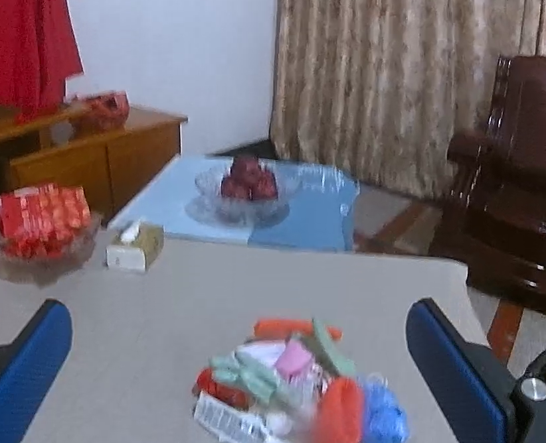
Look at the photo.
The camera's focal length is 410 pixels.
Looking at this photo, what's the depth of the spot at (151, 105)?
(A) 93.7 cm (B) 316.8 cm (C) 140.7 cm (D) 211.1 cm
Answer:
(D) 211.1 cm
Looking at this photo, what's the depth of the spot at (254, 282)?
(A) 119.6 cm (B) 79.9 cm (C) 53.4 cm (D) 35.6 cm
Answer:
(B) 79.9 cm
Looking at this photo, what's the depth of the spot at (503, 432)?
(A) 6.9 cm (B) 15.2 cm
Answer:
(A) 6.9 cm
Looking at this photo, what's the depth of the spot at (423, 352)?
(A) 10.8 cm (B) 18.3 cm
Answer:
(A) 10.8 cm
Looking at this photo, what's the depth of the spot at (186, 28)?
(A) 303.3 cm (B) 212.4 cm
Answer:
(B) 212.4 cm
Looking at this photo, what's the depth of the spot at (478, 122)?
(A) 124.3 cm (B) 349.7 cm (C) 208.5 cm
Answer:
(C) 208.5 cm
